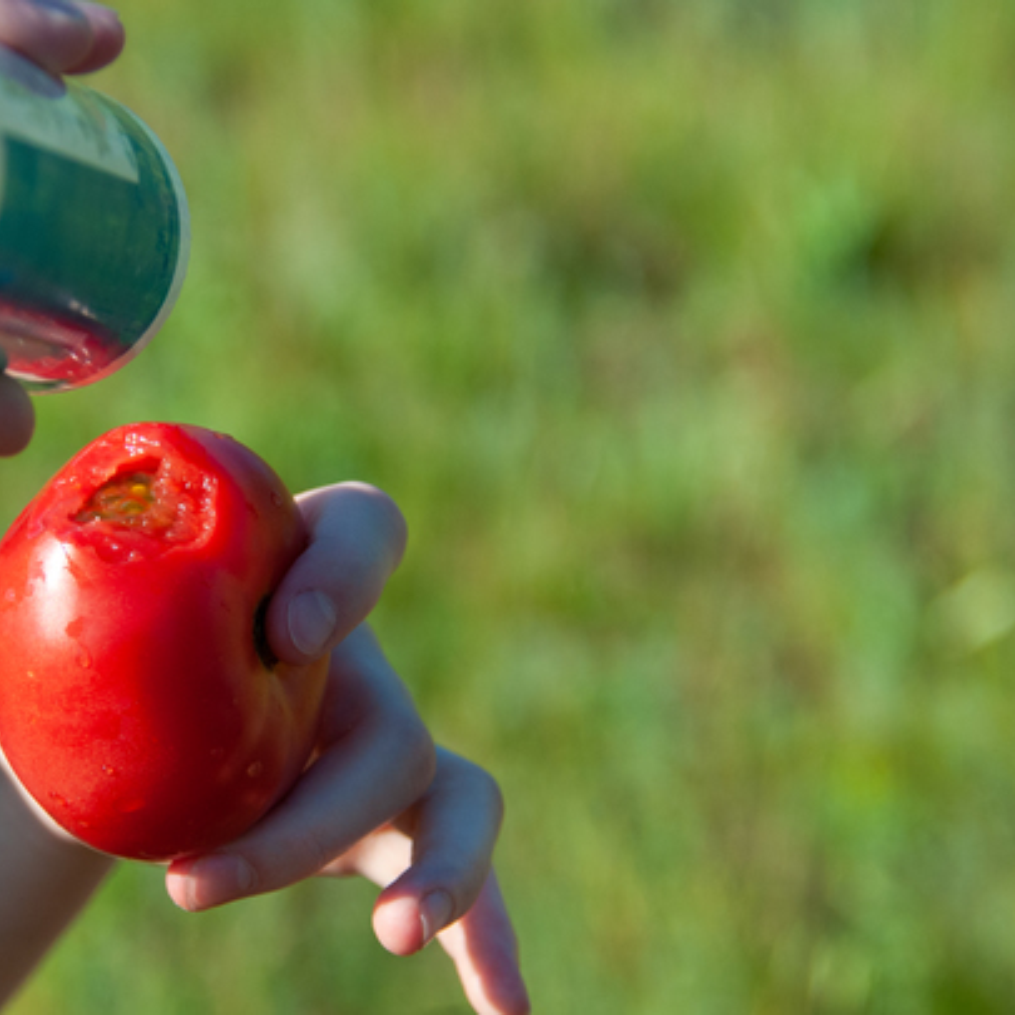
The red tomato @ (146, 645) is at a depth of 466 millimetres.
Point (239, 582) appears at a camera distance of 479 millimetres.
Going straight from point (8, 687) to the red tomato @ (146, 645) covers 30 millimetres.
